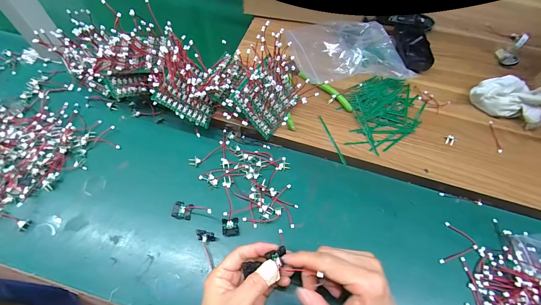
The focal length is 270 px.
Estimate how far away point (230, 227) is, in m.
0.34
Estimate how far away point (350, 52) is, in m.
0.43
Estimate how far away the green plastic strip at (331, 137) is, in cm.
39.2
